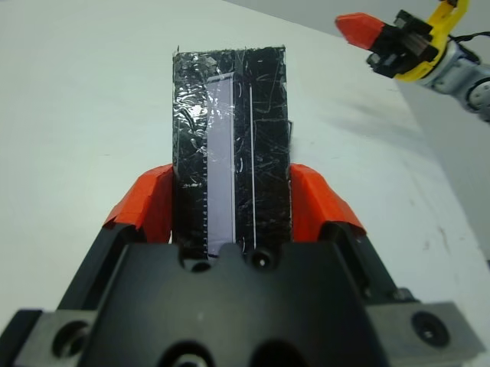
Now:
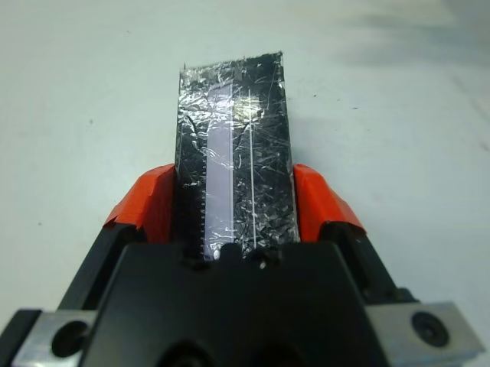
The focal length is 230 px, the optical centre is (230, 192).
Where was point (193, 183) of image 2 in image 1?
moved
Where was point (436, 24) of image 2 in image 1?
[395, 129]
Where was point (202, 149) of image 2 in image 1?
moved
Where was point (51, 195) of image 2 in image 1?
[118, 142]
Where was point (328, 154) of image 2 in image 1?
hidden
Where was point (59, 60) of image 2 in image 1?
[136, 63]
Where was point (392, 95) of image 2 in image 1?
[356, 158]
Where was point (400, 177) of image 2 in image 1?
[351, 200]
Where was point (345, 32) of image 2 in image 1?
[335, 115]
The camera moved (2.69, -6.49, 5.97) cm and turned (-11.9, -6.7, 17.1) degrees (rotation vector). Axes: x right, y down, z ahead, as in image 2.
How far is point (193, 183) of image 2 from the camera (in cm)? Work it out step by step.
In image 1: it moved, so can't triangulate
Estimated depth ~ 11.7 cm
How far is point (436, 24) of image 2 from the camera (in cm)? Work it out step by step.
In image 1: (395, 129)
Lens distortion: too large to triangulate
Estimated depth ~ 22.9 cm
